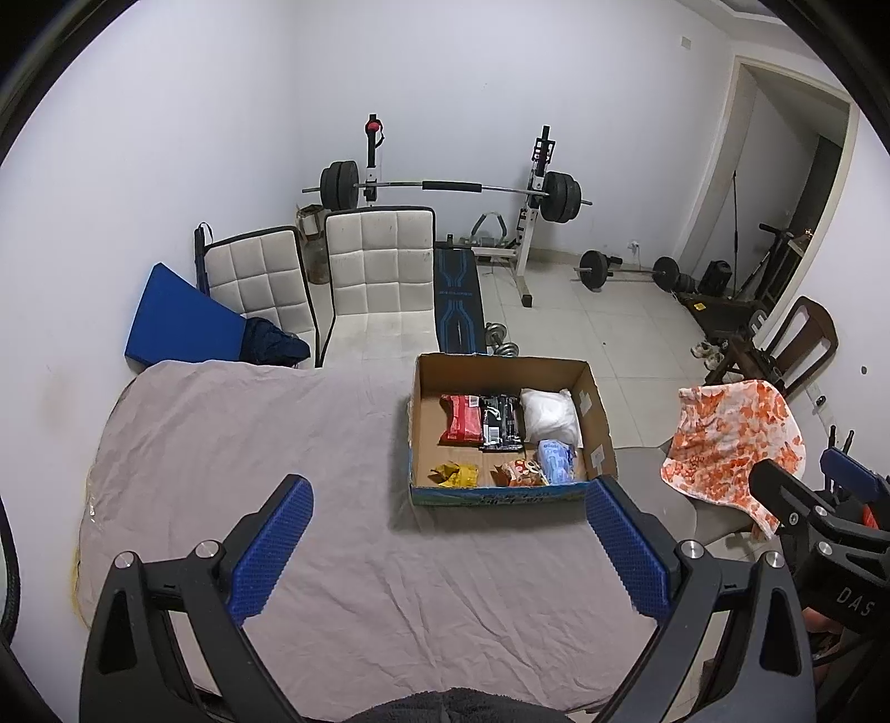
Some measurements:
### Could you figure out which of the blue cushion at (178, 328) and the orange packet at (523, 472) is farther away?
the blue cushion

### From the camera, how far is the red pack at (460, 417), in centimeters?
approx. 63cm

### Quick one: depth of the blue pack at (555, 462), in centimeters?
approx. 56cm

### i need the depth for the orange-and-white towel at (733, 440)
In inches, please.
approx. 29in

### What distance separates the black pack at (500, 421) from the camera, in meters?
approx. 0.64m

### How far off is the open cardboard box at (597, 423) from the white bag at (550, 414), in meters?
approx. 0.09m

